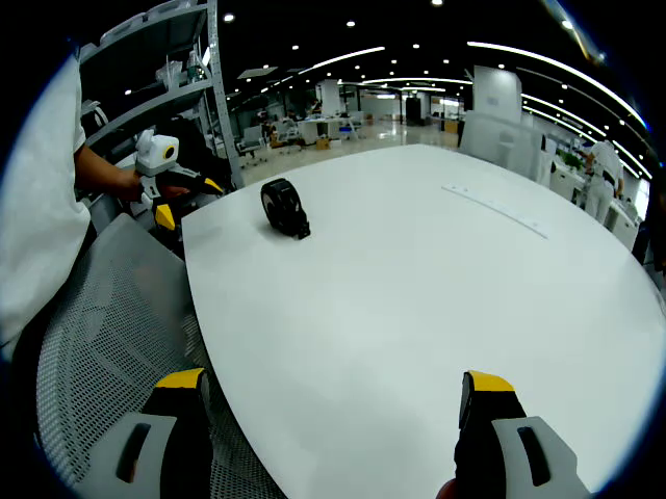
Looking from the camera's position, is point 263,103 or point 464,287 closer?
point 464,287

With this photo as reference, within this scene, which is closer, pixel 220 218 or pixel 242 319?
pixel 242 319

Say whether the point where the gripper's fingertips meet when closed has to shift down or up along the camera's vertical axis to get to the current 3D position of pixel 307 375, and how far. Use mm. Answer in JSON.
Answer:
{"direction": "down", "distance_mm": 36}

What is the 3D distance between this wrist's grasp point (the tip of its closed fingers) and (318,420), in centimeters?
6.7

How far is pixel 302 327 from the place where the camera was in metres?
0.212

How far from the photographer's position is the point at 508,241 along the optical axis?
0.923 ft

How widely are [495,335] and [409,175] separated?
44.5 cm

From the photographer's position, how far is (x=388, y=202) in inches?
15.63

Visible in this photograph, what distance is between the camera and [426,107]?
4.549 m

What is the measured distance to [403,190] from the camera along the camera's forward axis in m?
0.435

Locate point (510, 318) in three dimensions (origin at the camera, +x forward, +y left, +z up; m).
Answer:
(0.185, -0.195, -0.062)

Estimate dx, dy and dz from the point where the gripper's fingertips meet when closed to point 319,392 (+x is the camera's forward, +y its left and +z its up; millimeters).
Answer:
(36, 18, -46)

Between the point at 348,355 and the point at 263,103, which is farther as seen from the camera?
the point at 263,103

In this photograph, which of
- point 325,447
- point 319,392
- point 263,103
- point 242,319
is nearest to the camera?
point 325,447

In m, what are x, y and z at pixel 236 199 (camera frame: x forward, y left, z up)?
(0.550, 0.276, 0.179)

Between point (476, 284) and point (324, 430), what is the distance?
0.227 metres

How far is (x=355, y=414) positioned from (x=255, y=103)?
6.504 metres

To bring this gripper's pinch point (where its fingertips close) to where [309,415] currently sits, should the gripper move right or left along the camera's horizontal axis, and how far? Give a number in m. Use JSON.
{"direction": "left", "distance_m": 0.026}

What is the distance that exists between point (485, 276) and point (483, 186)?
0.354 m

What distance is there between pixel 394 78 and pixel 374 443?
22.461ft

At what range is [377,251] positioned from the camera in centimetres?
29.1

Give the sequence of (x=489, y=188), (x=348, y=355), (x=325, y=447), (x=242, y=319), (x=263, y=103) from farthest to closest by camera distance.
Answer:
(x=263, y=103), (x=489, y=188), (x=242, y=319), (x=348, y=355), (x=325, y=447)

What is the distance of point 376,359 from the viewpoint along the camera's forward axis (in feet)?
0.592

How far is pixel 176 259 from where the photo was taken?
0.351 metres

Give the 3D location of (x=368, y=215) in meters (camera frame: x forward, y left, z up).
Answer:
(0.362, -0.055, 0.080)

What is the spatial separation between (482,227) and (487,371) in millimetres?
258

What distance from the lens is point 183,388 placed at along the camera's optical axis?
0.241 feet
